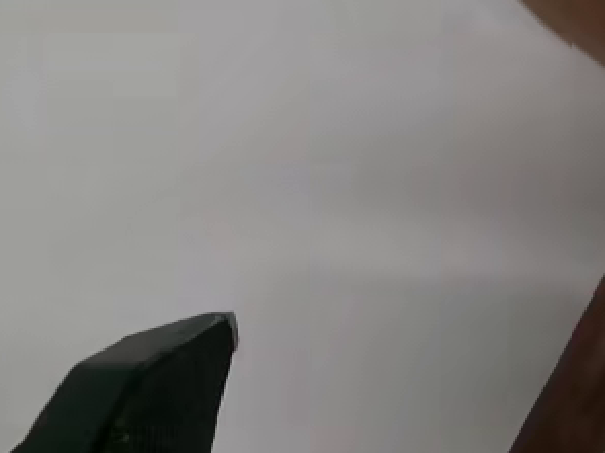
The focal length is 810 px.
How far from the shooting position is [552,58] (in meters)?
0.159

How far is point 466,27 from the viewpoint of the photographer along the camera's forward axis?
0.168 meters

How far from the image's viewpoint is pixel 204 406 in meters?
0.093

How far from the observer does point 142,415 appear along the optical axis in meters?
0.075
